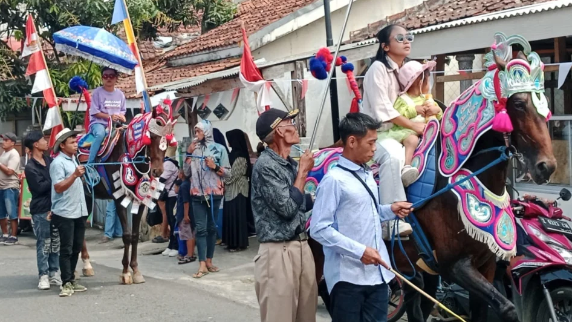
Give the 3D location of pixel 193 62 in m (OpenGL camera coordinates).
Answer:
(-2.16, 2.29, -18.06)

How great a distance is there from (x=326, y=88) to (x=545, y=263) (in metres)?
2.62

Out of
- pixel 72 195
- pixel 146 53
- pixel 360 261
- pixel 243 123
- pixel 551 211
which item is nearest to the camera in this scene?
pixel 360 261

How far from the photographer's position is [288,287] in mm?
5206

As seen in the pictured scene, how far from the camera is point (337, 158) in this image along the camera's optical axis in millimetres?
6244

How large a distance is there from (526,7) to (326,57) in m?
2.97

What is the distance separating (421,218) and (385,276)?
107 centimetres

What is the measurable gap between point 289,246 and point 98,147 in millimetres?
5840

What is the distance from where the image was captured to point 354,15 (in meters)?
16.3

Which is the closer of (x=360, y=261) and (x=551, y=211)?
(x=360, y=261)

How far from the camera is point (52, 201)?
9.31 meters

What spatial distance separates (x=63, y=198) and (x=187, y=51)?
30.8 ft

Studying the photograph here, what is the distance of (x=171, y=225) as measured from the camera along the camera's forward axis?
12.6m

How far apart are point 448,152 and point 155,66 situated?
581 inches

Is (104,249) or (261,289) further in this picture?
(104,249)

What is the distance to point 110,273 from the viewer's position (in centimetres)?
1098

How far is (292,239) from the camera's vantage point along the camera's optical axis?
529cm

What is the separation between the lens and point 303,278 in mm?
5326

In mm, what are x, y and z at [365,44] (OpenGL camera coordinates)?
(1087, 1592, -10585)

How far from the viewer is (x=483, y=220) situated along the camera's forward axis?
5.52 meters

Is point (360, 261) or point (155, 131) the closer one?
point (360, 261)

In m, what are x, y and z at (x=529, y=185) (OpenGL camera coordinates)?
(2.87, -0.29, -9.10)

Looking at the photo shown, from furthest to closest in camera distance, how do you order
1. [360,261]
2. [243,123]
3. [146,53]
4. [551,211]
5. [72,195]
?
[146,53]
[243,123]
[72,195]
[551,211]
[360,261]
